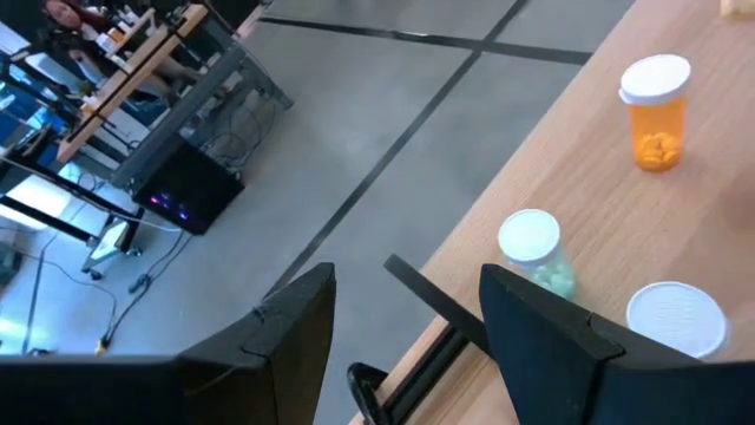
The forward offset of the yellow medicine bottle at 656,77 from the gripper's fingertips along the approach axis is 9 cm.
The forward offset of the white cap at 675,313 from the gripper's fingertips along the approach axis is 1 cm.
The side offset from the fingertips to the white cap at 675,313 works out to 9 cm to the right.
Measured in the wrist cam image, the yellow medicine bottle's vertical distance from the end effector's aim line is 6 cm up.
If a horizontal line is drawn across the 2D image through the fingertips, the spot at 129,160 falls above it.
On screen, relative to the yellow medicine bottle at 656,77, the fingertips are lower.
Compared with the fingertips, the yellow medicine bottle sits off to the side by 12 cm to the right.
